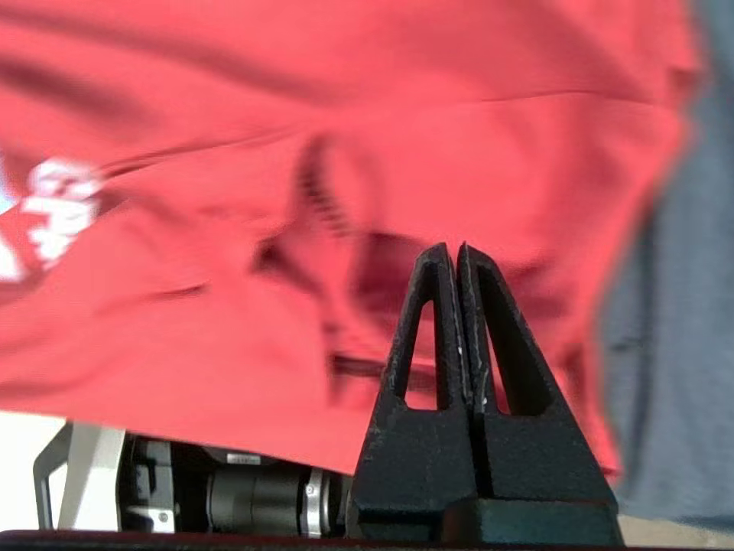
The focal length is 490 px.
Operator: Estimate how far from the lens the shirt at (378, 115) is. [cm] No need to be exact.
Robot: Looks like 16 cm.
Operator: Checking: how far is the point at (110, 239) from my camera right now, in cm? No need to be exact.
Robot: Around 18 cm.
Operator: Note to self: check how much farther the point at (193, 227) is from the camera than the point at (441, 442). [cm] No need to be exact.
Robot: Roughly 10 cm farther from the camera.
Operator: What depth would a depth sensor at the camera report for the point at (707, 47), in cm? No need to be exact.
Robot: The point at (707, 47) sits about 15 cm away.
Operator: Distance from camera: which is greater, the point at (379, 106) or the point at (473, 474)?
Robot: That would be the point at (379, 106).
